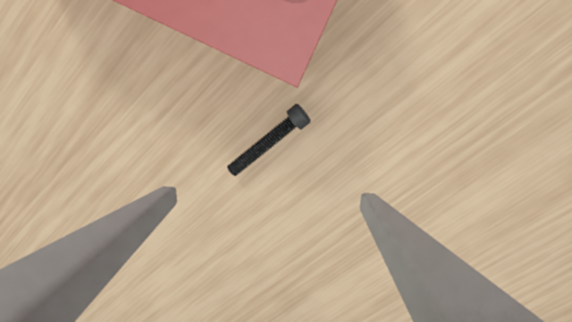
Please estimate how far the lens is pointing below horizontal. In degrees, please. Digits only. 70
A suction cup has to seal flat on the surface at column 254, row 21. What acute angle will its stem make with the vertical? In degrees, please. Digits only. 0
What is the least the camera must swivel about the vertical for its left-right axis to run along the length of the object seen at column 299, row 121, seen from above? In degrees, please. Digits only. 40
